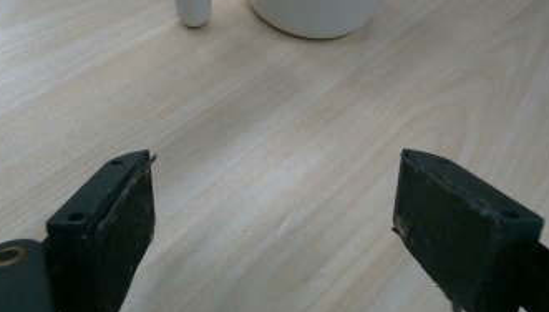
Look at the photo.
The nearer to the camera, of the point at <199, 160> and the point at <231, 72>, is the point at <199, 160>.
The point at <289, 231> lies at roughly thirteen centimetres from the camera.
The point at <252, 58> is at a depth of seventeen centimetres.
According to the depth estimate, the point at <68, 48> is sixteen centimetres from the camera.
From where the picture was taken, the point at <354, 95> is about seventeen centimetres away.
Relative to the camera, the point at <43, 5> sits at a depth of seventeen centimetres.
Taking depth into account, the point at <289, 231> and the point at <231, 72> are eight centimetres apart.
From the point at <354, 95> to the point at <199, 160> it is eight centimetres.
